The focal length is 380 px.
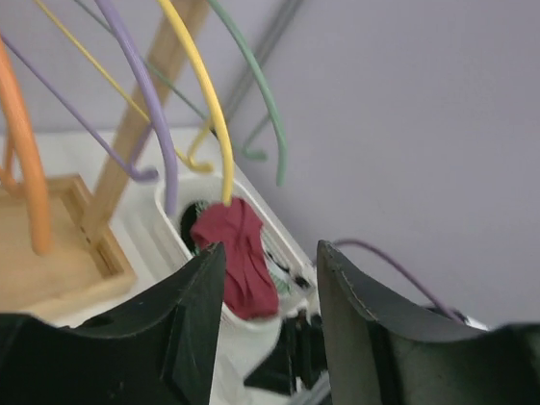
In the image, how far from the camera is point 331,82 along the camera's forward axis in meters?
0.89

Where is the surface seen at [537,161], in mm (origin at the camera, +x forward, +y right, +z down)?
(665, 476, -74)

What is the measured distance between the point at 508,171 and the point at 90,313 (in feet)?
2.53

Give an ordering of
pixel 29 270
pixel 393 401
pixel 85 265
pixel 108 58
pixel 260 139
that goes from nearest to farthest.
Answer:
pixel 393 401
pixel 29 270
pixel 85 265
pixel 108 58
pixel 260 139

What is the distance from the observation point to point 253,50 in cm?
98.3

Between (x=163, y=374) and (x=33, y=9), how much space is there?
0.71 meters

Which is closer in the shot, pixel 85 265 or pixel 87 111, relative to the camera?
pixel 85 265

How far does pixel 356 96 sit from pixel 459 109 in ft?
0.73

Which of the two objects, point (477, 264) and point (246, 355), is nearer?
point (246, 355)

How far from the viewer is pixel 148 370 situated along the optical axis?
0.202 feet

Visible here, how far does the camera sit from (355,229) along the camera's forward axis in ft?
3.01

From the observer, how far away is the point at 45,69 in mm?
675

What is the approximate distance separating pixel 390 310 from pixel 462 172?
2.487ft

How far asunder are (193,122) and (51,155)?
1.368 ft

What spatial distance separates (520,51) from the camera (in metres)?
0.65

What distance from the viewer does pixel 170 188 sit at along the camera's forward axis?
0.957 feet

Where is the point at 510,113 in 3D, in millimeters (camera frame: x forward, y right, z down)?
(677, 436, -160)

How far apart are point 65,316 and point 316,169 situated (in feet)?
2.08

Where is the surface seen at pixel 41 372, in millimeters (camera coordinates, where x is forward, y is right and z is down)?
(39, -24, 18)

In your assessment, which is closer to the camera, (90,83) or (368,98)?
(90,83)

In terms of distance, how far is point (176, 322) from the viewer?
7.9 centimetres

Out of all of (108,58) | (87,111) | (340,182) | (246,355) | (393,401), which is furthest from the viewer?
(340,182)

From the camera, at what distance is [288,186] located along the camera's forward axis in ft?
3.35
